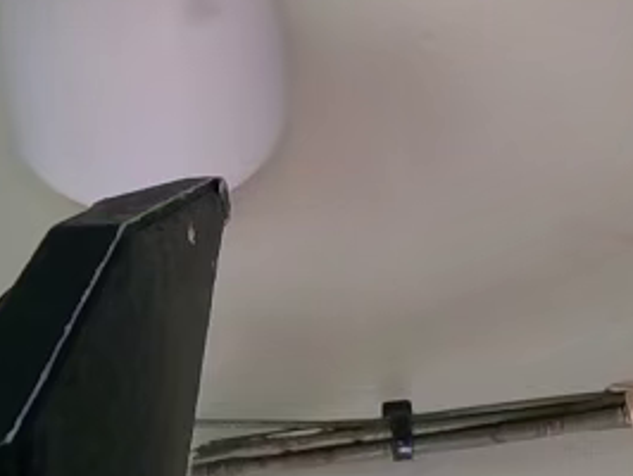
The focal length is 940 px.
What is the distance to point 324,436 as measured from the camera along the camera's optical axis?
9.55 inches

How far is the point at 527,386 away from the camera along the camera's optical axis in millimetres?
262

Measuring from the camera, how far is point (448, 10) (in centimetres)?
33.2

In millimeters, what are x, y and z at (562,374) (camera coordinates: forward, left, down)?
(264, -69, 38)

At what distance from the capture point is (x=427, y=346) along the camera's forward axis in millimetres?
266

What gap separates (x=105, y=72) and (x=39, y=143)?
1.76 inches

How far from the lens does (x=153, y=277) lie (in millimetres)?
84

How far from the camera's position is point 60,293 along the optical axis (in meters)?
0.073

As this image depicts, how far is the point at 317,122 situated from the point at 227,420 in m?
0.100

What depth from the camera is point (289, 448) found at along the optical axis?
24.2 centimetres

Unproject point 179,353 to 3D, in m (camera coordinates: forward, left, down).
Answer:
(0.092, 0.012, 0.010)

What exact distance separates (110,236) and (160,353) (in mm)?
13

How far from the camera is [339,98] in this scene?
12.12 inches

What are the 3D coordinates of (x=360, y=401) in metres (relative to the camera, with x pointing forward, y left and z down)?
(0.257, -0.012, 0.043)

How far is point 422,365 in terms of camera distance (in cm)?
26.3
